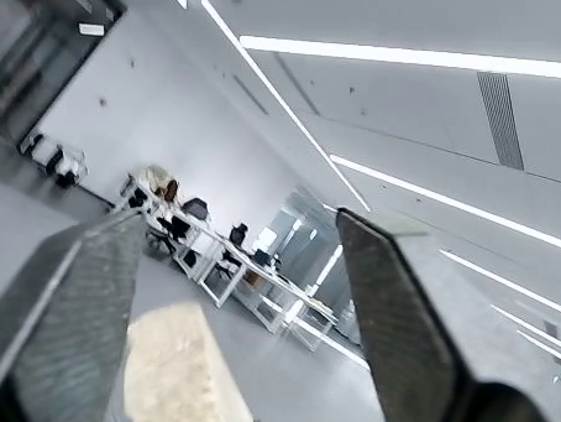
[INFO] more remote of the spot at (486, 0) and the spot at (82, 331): The spot at (486, 0).
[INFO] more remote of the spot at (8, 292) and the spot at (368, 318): The spot at (368, 318).
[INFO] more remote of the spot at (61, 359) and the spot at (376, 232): The spot at (376, 232).
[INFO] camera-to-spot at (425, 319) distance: 58 millimetres.
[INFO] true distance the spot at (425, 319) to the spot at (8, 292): 64 millimetres.
